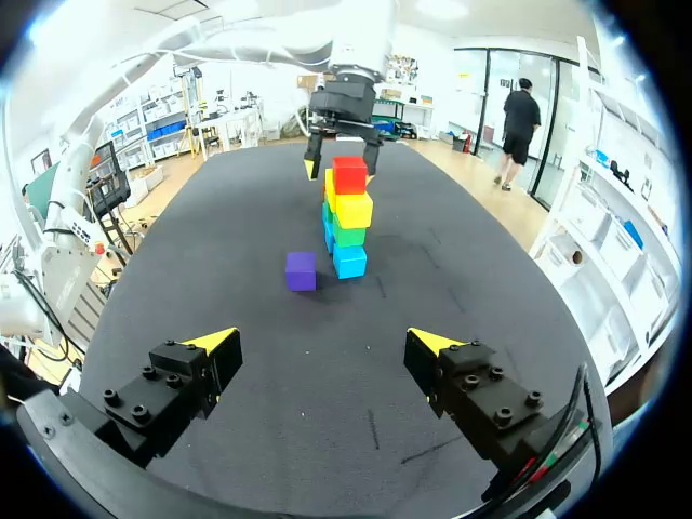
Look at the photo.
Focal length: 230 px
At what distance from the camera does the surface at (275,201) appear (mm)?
about 392mm

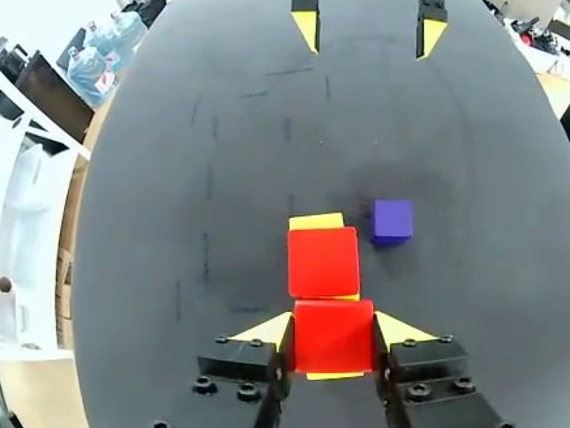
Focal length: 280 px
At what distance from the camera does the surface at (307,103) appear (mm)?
about 288mm

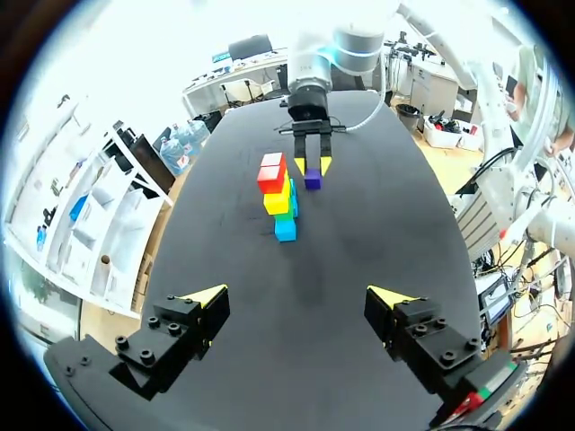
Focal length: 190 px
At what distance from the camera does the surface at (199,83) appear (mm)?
about 1978mm

